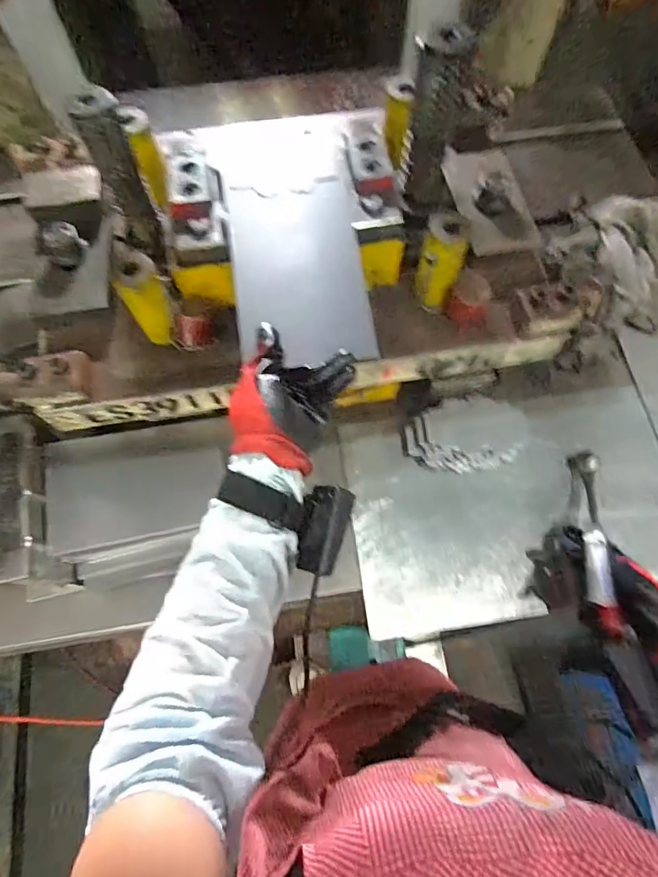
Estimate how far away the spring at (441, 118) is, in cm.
45.7
